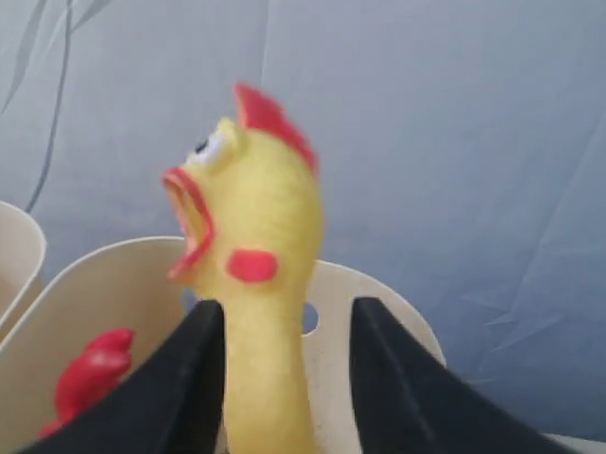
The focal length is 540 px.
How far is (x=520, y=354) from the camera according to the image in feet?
1.749

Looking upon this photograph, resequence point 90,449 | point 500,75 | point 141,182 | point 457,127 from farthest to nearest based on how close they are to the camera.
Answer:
point 141,182
point 457,127
point 500,75
point 90,449

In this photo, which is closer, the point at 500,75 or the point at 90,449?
the point at 90,449

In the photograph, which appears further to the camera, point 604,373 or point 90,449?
point 604,373

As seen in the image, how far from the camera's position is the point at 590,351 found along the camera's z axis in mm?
520

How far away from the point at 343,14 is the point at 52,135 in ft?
0.842

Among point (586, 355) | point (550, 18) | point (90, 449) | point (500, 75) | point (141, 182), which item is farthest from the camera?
point (586, 355)

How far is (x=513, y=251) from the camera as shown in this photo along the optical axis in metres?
0.467

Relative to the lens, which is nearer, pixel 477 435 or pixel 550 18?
pixel 477 435

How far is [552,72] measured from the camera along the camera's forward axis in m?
0.377

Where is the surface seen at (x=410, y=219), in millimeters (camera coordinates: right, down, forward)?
(90, -6, 459)

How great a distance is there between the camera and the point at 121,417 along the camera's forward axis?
0.075m

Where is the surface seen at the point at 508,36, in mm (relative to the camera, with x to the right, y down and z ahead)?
(139, -129, 366)

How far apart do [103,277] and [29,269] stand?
3.5cm

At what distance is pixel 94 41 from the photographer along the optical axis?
392mm

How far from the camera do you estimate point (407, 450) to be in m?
0.075

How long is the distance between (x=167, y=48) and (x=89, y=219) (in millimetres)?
184

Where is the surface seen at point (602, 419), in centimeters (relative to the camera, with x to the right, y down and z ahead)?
(30.0, 19.3, 57.0)

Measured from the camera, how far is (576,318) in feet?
1.642

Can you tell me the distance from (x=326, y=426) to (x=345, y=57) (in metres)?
0.246

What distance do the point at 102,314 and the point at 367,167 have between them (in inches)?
9.39

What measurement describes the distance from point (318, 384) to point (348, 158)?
185mm

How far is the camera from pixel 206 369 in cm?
9.7
